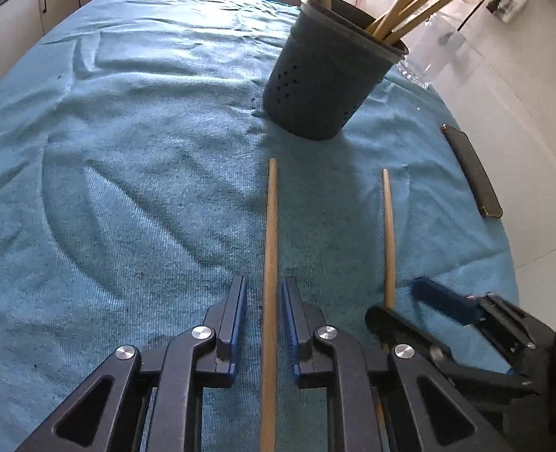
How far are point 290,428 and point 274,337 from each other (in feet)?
0.183

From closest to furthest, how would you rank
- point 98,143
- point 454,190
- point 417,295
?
point 98,143 → point 417,295 → point 454,190

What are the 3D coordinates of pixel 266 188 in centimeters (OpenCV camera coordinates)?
(-0.7, -2.3, 15.9)

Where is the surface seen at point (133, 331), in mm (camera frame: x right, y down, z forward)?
(-70, 52, 100)

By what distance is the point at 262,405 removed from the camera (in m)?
0.102

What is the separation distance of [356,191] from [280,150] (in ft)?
0.214

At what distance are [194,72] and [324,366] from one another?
0.758 ft

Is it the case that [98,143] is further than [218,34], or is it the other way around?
[218,34]

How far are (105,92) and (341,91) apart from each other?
0.182 metres

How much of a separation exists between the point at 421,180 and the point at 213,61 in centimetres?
23.9

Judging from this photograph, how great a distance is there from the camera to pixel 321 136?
0.625 ft

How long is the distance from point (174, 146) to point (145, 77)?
8.9 centimetres

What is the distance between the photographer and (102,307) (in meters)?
0.099

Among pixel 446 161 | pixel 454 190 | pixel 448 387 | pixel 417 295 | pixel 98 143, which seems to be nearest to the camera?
pixel 448 387

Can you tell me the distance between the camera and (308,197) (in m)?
0.167

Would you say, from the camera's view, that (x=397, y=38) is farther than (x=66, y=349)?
Yes

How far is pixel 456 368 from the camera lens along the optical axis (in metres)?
0.076

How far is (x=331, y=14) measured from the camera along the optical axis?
101mm

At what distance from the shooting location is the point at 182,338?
74 mm

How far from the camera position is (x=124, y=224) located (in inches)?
4.68

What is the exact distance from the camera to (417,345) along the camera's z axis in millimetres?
99

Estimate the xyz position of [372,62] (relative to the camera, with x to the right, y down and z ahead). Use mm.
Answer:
(59, -99, 122)

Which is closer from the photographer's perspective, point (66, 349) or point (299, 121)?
point (66, 349)
